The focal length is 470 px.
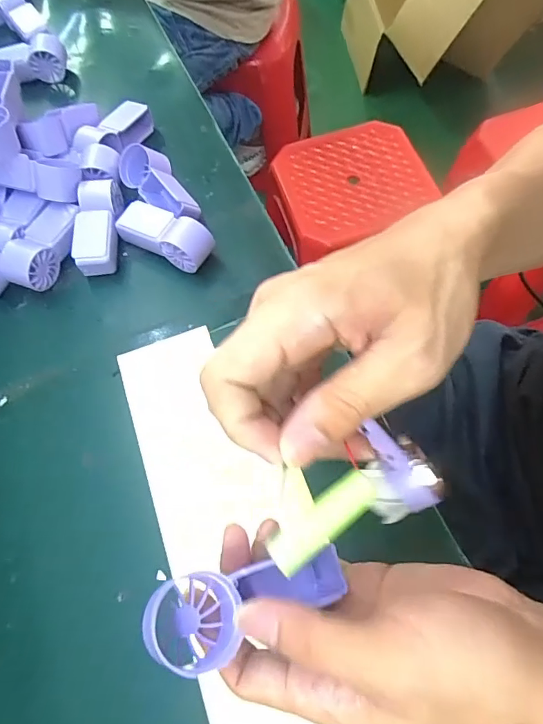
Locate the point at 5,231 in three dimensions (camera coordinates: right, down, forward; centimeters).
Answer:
(-23.8, -11.7, 42.5)

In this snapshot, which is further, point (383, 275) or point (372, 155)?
point (372, 155)

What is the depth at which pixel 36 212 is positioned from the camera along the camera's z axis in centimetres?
44.2

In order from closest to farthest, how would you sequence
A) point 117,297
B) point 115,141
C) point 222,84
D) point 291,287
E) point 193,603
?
point 291,287 → point 193,603 → point 117,297 → point 115,141 → point 222,84

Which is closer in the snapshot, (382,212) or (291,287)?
(291,287)

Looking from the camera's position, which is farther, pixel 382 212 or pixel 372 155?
pixel 372 155

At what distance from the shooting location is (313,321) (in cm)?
17.0

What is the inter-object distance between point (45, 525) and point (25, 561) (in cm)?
2.6

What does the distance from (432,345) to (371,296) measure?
0.095ft

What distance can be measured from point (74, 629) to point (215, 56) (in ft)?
3.470

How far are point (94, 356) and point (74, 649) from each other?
0.707 ft

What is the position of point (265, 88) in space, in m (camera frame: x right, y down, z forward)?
(-0.014, -0.657, 1.139)

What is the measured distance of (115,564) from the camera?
12.93 inches

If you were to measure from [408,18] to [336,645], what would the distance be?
66.23 inches

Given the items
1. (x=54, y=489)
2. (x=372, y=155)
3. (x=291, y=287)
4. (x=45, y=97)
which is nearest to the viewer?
(x=291, y=287)

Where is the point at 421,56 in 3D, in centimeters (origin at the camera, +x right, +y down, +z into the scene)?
(44.8, -90.9, 141.0)

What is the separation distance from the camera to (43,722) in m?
0.289

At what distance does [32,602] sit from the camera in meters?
0.320

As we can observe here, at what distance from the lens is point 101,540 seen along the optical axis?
33.6 cm

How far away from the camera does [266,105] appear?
118.9 cm

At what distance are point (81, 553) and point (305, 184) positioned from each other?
0.765 m

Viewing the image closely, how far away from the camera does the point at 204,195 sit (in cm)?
47.4

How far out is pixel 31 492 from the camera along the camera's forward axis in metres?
0.351
